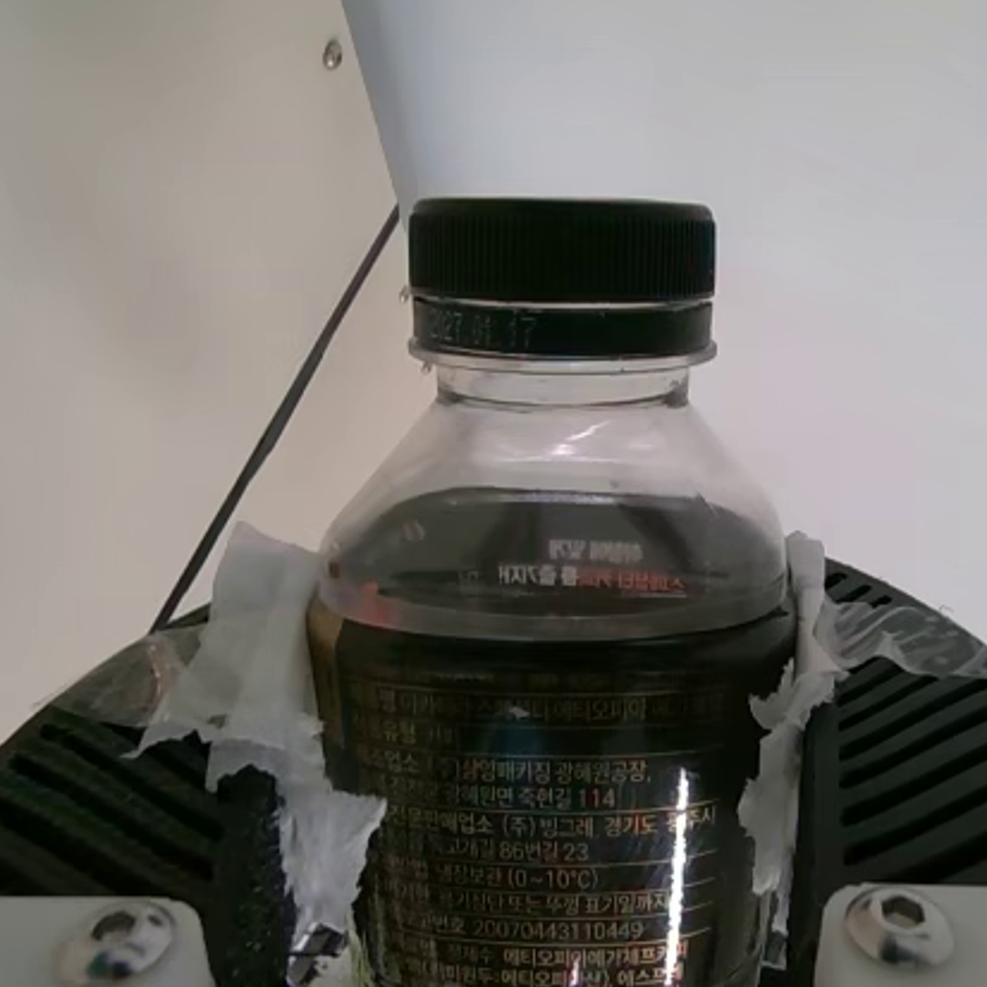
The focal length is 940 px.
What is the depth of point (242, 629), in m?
0.104
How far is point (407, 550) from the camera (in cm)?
9.9
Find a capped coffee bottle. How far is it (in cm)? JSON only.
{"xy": [536, 773], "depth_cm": 9.4}
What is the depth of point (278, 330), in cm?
53.0
